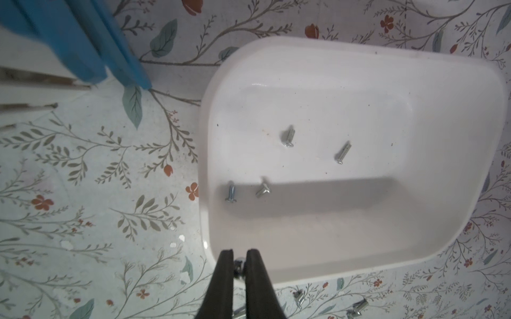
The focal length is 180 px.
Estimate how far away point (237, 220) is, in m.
0.18
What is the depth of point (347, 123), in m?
0.18
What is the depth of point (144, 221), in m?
0.17
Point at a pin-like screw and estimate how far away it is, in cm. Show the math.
Position in the image: (346, 147)
Edges: (337, 162), (349, 141)
Size in the image = √((349 - 337)² + (162 - 141)²) = 24 px
True size ≈ 2.4 cm
Distance from the camera = focal length × true size / size in the image = 180 × 2.4 / 24 = 18.0 cm
